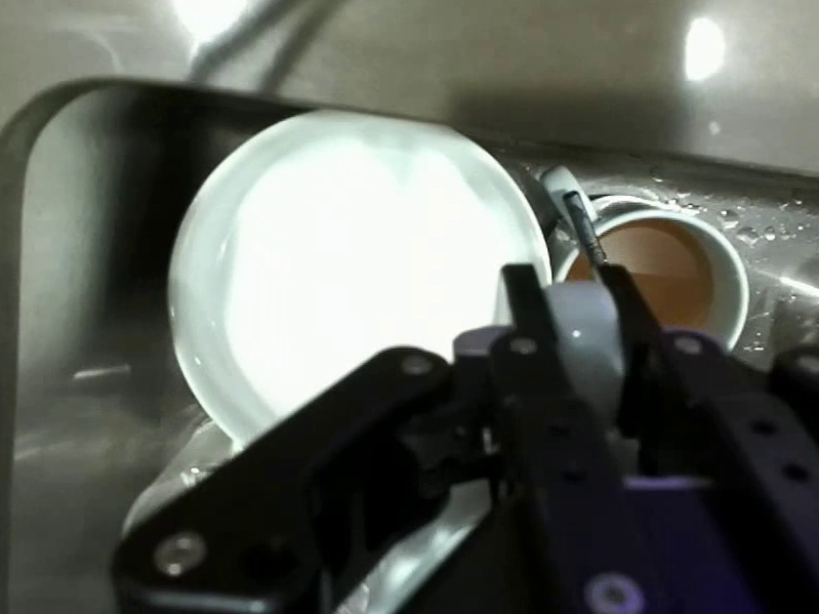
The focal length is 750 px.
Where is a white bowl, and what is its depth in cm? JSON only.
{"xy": [367, 276], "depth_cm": 35.0}
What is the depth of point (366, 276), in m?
0.350
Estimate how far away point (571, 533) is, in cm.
7.7
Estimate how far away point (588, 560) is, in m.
0.073
